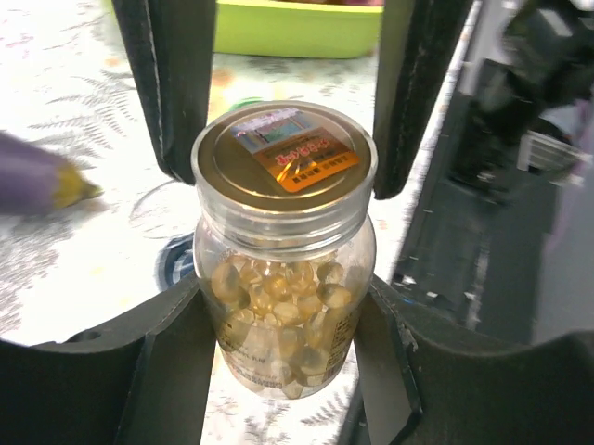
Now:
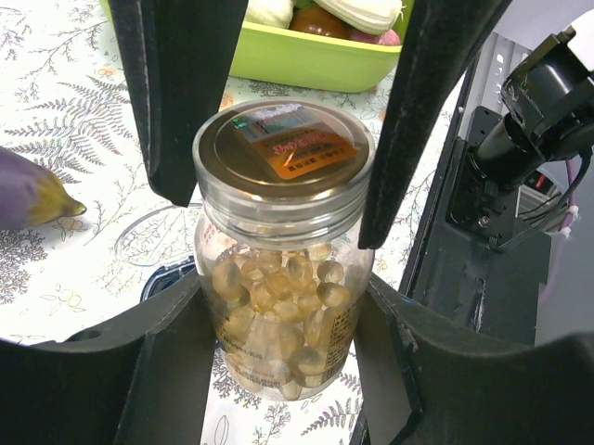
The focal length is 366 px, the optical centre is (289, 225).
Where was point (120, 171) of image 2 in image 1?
[130, 153]
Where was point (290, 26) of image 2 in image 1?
out of view
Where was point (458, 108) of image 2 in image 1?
[462, 63]
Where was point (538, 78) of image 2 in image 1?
[535, 24]
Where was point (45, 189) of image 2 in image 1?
[65, 176]
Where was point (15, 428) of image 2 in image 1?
on the gripper
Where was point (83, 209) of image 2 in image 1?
[101, 191]
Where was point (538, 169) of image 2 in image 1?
[549, 119]
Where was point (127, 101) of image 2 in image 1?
[133, 88]
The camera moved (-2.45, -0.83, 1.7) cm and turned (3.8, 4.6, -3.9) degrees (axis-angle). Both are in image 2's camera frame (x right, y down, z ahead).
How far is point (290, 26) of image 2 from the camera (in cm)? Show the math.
Match in image 1: out of view, so can't triangulate
Depth by eye: about 37.4 cm
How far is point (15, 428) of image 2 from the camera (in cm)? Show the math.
Match in image 1: it moves with the camera, so can't triangulate
Depth by eye: about 4.3 cm
